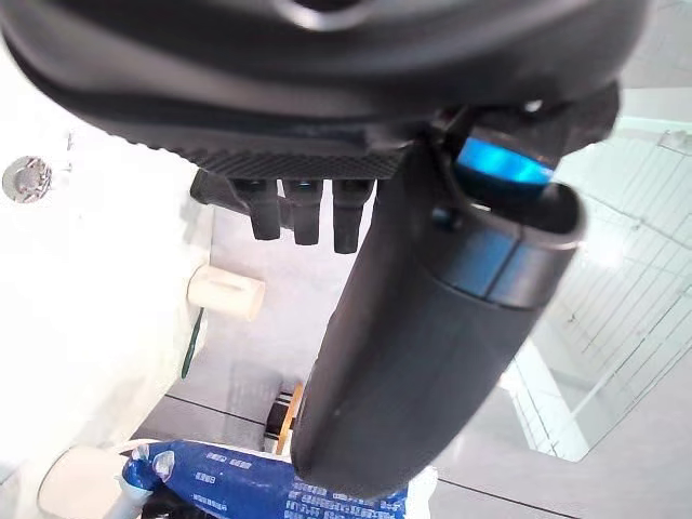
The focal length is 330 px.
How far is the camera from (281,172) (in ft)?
0.293

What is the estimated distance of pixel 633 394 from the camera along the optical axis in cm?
71.6

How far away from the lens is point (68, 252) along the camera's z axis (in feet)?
1.142

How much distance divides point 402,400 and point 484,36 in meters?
0.051

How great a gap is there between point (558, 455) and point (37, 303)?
1.042m

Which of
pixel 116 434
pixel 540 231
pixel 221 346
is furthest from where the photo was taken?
pixel 221 346

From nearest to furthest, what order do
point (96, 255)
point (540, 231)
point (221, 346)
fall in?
point (540, 231) < point (96, 255) < point (221, 346)

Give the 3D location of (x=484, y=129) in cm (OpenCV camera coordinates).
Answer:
(1.8, -1.9, 4.4)

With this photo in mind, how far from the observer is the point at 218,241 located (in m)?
0.653

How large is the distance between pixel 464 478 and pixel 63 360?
88.5 cm

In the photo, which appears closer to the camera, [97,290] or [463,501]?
[97,290]

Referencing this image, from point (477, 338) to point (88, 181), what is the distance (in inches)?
16.97

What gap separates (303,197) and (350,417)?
0.337 ft

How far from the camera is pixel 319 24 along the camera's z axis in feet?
0.128

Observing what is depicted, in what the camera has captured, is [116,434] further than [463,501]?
No

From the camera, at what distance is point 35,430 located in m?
0.365

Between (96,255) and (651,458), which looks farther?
(651,458)

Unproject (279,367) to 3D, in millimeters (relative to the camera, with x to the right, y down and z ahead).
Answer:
(-163, 232, 773)

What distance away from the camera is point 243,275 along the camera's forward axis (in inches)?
26.77

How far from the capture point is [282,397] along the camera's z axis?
781 mm

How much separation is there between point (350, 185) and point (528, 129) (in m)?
0.099

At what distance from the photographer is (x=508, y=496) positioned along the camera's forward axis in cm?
84.1

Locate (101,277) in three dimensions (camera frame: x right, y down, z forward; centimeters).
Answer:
(-30.4, 1.0, 40.3)
